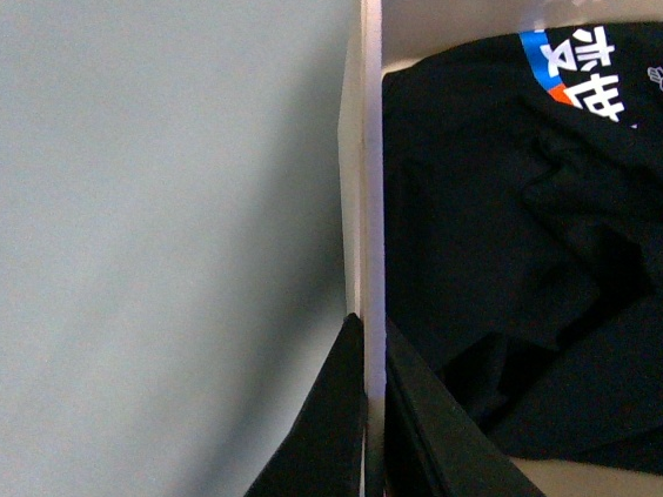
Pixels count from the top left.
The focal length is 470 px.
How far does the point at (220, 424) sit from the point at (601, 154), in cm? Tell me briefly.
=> The point at (220, 424) lies at a distance from the point at (601, 154) of about 30.4 cm.
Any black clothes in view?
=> yes
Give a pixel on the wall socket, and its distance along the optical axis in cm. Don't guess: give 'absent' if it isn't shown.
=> absent
